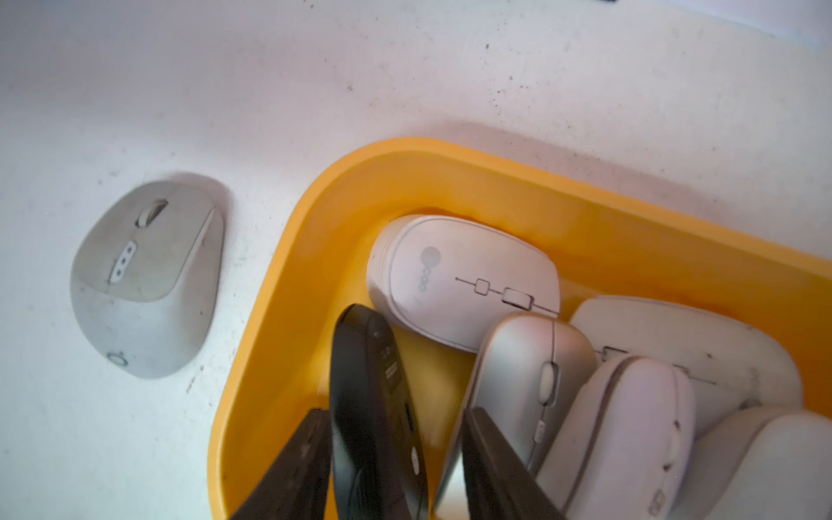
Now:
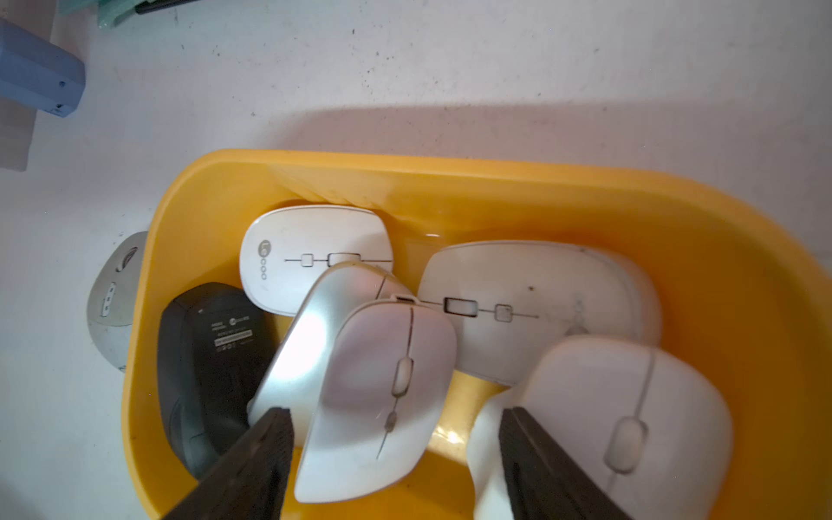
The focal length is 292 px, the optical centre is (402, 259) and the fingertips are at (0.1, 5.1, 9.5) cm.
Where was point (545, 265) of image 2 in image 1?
[718, 336]
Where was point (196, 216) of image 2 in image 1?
[338, 202]
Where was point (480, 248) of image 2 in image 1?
[646, 305]
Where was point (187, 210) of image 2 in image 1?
[336, 194]
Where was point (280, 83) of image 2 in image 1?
[391, 67]
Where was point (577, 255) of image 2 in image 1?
[746, 332]
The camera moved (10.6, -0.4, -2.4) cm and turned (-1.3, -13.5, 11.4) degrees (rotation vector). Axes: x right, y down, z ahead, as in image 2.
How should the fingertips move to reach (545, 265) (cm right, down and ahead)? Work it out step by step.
In image 1: (718, 336)
Lens distortion: small
Without the rotation = (718, 336) rotated by (1.3, 13.5, -11.4) degrees = (936, 261)
Disparity in x = 936 − 545 = 391 px
Pixels from centre = 936 − 402 = 534 px
Depth = (focal length × move right − pixels from centre × move ahead) / disparity = (292 × 10.6 − 534 × (-2.4)) / 391 = (3095.2 − (-1281.6)) / 391 = 4376.8 / 391 = 11.2 cm
Right of the camera = (x − centre x) × depth / focal length = (545 − 402) × 11.2 / 292 = 5.5 cm
Down from the camera = (y − centre y) × depth / focal length = (265 − 259) × 11.2 / 292 = 0.2 cm
From the fingertips = (right, down, depth) − fingertips = (5.5, 0.2, 11.2) − (0.1, 5.1, 9.5) = (5.4, -4.9, 1.7) cm
Between the fingers? no
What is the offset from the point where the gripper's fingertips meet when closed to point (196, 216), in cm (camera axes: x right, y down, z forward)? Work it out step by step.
In image 1: (338, 202)
Lens distortion: small
Without the rotation = (338, 202) rotated by (1.3, 13.5, -11.4) degrees = (397, 204)
Disparity in x = 397 − 196 = 201 px
Pixels from centre = 397 − 402 = -5 px
Depth = (focal length × move right − pixels from centre × move ahead) / disparity = (292 × 10.6 − (-5) × (-2.4)) / 201 = (3095.2 − 12) / 201 = 3083.2 / 201 = 15.3 cm
Right of the camera ≈ -10.7 cm
Down from the camera ≈ -2.1 cm
From the fingertips = (right, down, depth) − fingertips = (-10.7, -2.1, 15.3) − (0.1, 5.1, 9.5) = (-10.8, -7.2, 5.8) cm
Between the fingers? no
